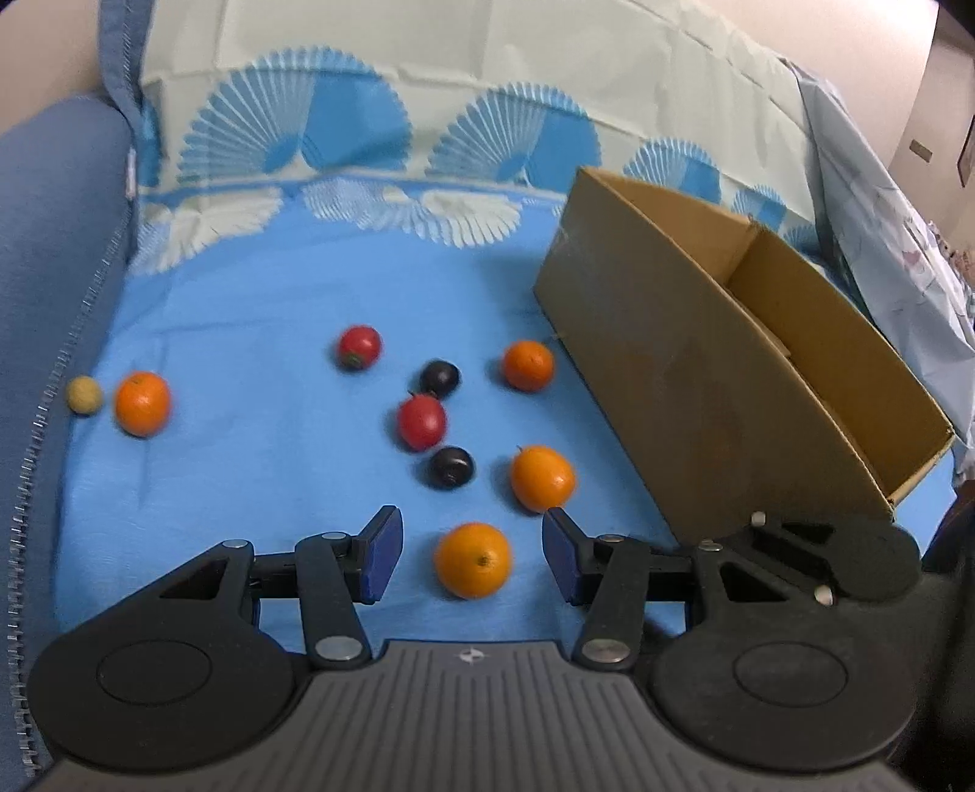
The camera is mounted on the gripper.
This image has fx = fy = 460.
Hey, how wide's the orange?
=> 3.9 cm
I'd like the distance from the camera to the box.
=> 23.8 cm
